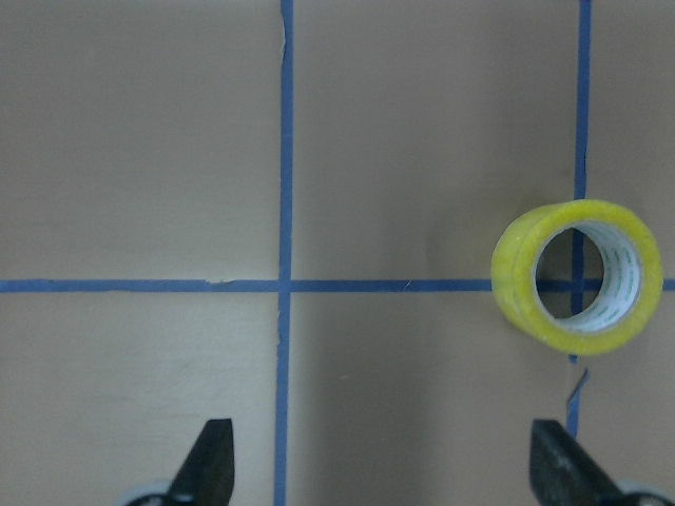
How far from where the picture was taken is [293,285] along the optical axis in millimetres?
385

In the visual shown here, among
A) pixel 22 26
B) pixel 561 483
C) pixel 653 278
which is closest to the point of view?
pixel 561 483

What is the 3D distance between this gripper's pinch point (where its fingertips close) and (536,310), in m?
0.22

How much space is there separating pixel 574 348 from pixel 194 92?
342mm

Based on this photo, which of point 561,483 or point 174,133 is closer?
point 561,483

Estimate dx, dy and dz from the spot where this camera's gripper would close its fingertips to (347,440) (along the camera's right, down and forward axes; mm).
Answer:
(-8, 92, 230)

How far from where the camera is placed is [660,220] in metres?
0.39

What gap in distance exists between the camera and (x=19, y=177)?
37.8 cm

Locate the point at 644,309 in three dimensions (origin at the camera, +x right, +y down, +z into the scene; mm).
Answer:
(215, 41, 345)

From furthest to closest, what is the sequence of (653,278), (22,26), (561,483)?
(22,26) > (653,278) > (561,483)

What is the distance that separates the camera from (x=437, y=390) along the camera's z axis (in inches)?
15.40

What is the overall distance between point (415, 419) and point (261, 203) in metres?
0.21

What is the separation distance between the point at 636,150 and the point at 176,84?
14.44 inches

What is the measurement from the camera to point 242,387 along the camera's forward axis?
0.39m

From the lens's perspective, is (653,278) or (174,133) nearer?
(653,278)

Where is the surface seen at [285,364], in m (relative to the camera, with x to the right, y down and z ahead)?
(-0.045, 0.089, 0.388)

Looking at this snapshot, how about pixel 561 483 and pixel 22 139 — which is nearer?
pixel 561 483

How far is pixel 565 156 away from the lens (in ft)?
1.27

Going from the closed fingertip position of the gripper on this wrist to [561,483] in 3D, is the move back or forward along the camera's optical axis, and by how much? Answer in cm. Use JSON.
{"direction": "back", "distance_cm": 3.6}

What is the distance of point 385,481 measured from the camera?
0.39m

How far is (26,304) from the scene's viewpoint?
382 millimetres

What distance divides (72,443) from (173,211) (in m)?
0.20

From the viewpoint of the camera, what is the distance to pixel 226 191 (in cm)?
38.2

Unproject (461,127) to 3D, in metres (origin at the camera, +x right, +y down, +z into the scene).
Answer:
(0.094, -0.099, 0.384)

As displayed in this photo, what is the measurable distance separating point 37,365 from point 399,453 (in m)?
0.30

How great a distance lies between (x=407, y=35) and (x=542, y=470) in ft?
1.10

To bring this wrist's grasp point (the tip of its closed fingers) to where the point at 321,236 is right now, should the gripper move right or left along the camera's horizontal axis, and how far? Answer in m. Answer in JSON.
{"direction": "left", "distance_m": 0.028}
